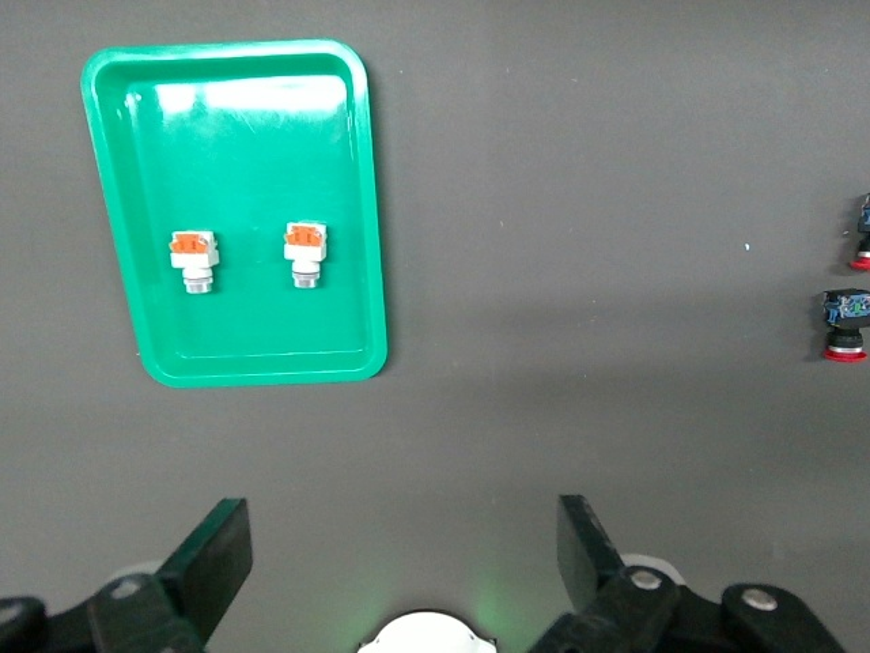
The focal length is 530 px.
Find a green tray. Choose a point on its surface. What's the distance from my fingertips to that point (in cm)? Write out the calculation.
Where the fingertips would meet: pixel (406, 531), depth ≈ 16.4 cm
Green tray: pixel (237, 142), depth ≈ 52.2 cm
Ahead = object depth − fingertip depth = 52.2 − 16.4 = 35.8 cm
Right of the fingertips ≈ -19.1 cm
Down from the fingertips ≈ -25.2 cm
Distance = √(ahead² + right² + down²) = √(35.8² + (-19.1)² + (-25.2)²) = 47.8 cm
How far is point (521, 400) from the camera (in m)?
0.606
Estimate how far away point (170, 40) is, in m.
0.495
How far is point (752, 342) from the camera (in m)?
0.586
